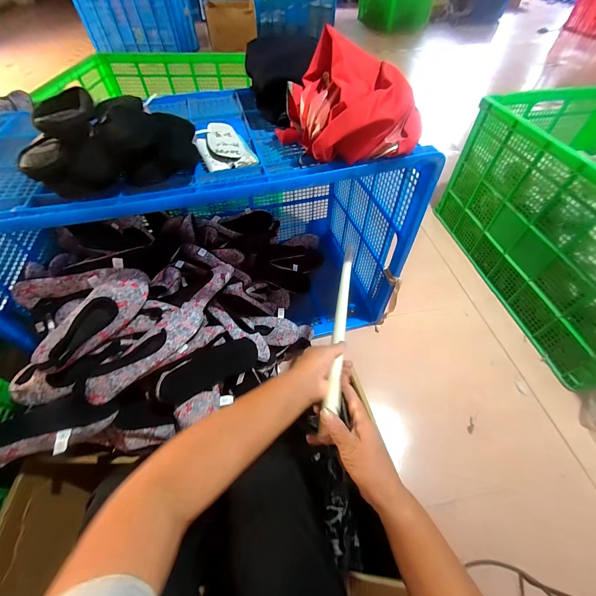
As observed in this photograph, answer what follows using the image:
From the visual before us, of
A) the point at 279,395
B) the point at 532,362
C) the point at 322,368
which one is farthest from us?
the point at 532,362

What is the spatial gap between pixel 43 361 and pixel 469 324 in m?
1.300

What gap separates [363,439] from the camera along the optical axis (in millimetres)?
349

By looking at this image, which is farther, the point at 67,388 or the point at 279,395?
the point at 67,388

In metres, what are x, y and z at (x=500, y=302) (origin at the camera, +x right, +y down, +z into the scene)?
(0.833, 0.020, 1.146)

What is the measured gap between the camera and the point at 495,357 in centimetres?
102.6

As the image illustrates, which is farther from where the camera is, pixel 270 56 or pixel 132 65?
pixel 132 65

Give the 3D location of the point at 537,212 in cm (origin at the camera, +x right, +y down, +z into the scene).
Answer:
(85.1, -30.5, 98.9)

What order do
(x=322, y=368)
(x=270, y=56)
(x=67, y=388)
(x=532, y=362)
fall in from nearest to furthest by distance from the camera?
(x=322, y=368), (x=67, y=388), (x=270, y=56), (x=532, y=362)

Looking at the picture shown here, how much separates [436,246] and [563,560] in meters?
1.151

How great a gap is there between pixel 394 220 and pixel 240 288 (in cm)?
49.8

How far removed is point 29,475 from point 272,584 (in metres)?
0.565

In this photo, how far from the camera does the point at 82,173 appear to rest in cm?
48.9

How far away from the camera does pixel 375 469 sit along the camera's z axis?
33.1cm

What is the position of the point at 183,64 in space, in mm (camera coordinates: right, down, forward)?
(-615, -1252, 1490)

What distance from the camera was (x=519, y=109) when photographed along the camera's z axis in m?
1.178

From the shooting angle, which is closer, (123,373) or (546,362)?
(123,373)

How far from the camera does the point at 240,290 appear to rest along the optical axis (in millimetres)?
856

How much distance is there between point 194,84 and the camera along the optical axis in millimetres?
1528

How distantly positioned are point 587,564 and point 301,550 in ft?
3.020

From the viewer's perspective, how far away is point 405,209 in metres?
0.736

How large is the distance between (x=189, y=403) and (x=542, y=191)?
1.282m

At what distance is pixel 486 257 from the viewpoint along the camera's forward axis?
4.012 feet
